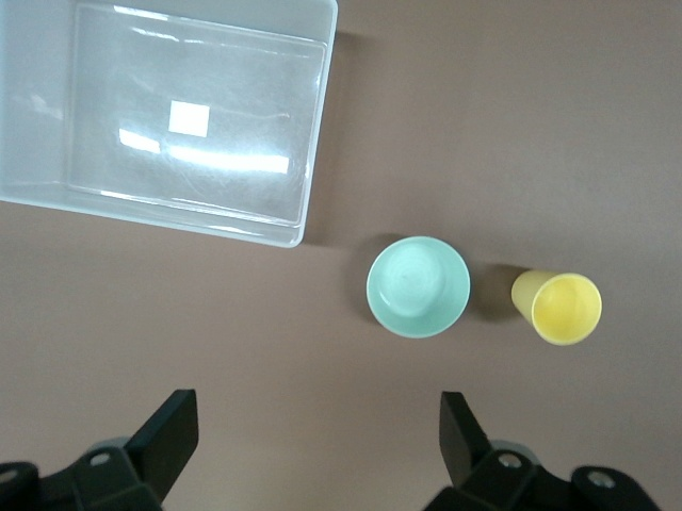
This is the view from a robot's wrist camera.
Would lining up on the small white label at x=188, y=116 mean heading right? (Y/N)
N
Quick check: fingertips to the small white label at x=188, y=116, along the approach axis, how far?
Approximately 33.6 centimetres
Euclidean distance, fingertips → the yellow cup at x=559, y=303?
Approximately 42.6 centimetres
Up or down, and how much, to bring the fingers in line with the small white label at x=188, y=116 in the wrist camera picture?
Up 20.2 centimetres
